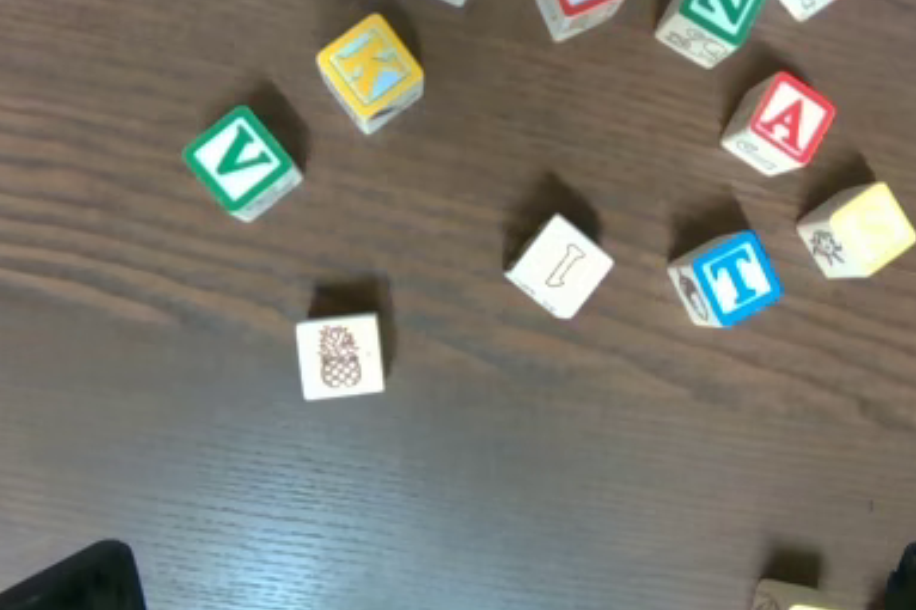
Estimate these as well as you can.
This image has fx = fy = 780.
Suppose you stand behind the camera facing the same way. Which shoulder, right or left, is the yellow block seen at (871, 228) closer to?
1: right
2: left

1: right

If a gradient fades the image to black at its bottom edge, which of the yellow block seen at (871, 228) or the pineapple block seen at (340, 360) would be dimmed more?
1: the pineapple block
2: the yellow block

1: the pineapple block

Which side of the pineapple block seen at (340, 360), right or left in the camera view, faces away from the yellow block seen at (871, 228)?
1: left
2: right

1: left

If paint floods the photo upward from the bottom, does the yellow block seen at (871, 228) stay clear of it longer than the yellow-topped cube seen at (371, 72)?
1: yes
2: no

2: no

